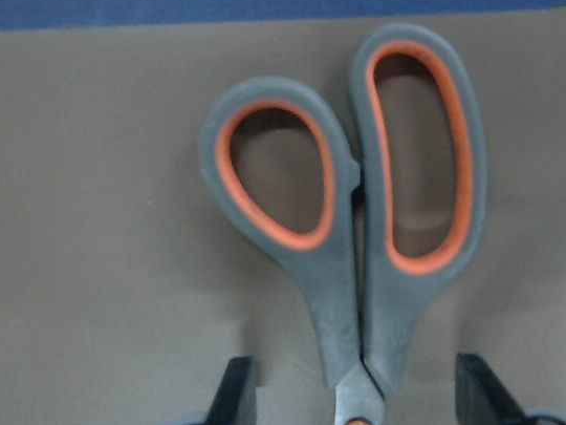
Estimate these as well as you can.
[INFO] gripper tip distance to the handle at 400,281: 4.3 cm
